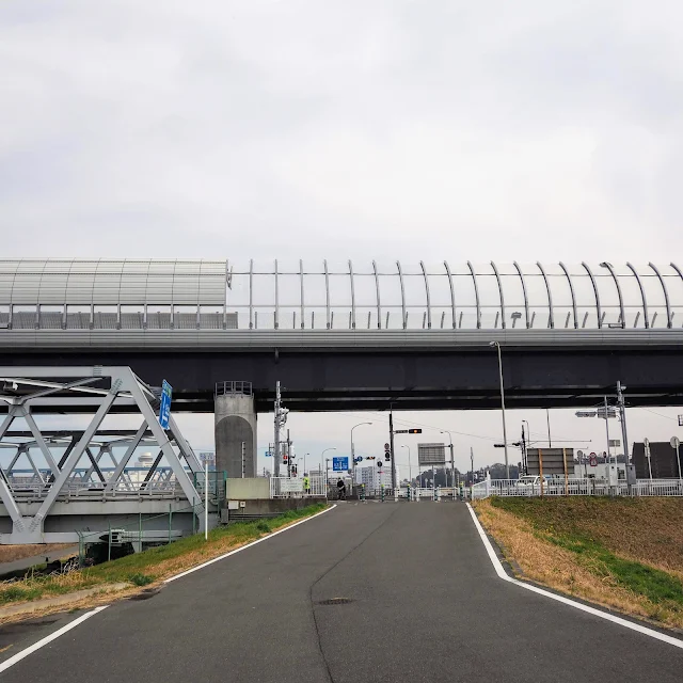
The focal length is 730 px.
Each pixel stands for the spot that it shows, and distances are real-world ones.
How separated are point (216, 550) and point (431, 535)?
6.92 m

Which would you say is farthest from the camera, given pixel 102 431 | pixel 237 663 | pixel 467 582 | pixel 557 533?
pixel 102 431

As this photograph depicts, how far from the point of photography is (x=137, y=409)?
4647cm

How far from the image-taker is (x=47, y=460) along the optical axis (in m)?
35.1

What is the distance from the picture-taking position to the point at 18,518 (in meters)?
31.7

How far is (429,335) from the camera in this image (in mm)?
45938

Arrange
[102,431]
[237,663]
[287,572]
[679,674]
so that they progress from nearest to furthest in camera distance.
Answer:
[679,674] → [237,663] → [287,572] → [102,431]

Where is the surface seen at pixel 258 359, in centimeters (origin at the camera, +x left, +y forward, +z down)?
(534, 4741, 114)

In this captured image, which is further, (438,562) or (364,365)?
(364,365)

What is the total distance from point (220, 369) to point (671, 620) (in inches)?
1579

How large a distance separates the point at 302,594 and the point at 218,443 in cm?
3506

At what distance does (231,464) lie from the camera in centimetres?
4625

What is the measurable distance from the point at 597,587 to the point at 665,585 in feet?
25.4

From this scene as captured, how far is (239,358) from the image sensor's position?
47281mm

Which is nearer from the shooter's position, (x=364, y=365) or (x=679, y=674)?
(x=679, y=674)

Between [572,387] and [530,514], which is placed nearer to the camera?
[530,514]

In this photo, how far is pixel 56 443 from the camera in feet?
160

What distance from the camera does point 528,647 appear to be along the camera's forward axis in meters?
7.58

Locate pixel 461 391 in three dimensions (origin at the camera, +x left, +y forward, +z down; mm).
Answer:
(-8315, 50812, 3437)

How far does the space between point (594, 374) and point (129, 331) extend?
98.5 ft

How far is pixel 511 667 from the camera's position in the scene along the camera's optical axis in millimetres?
6812

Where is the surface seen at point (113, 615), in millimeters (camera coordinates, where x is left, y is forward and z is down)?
(3343, 10766, 4017)

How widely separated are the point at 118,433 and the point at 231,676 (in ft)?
133
